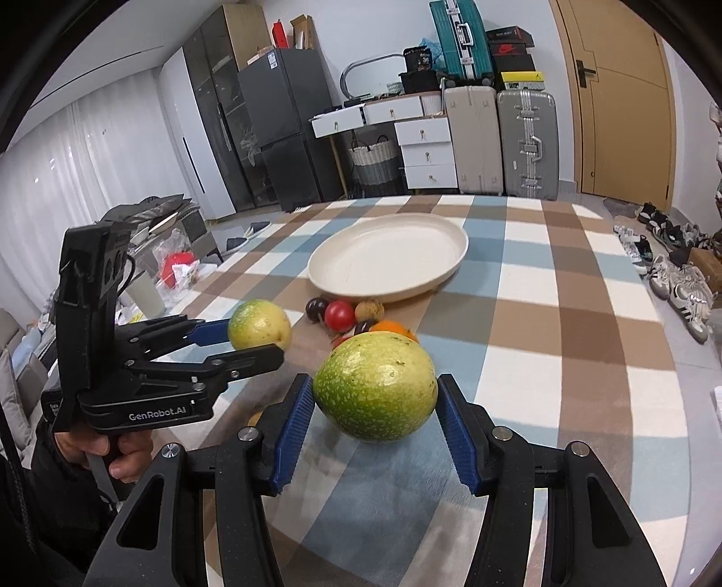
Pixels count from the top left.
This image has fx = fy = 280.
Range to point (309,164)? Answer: 187.8 centimetres.
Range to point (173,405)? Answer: 10.4 centimetres.
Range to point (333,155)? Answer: 194.3 centimetres.
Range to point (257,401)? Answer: 22.0 centimetres.
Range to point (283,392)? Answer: 22.3 centimetres.
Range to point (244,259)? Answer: 48.1 centimetres.
